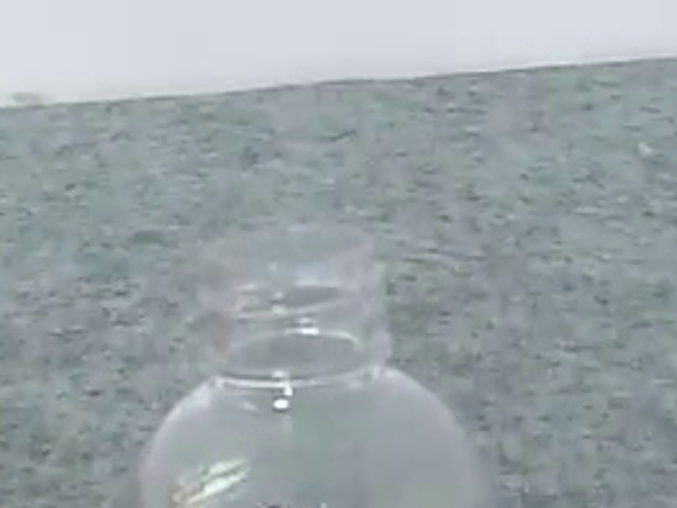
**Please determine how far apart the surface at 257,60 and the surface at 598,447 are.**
roughly 23.5 cm

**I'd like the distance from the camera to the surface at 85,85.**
roughly 47.6 cm

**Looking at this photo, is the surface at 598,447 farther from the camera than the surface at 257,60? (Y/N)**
N

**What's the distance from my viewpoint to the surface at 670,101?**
roughly 47.7 cm

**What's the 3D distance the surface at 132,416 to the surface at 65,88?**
roughly 19.3 cm

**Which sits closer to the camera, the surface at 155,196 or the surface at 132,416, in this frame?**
the surface at 132,416

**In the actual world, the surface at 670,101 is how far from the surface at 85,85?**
roughly 23.6 cm

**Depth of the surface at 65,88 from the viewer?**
roughly 47.5 cm

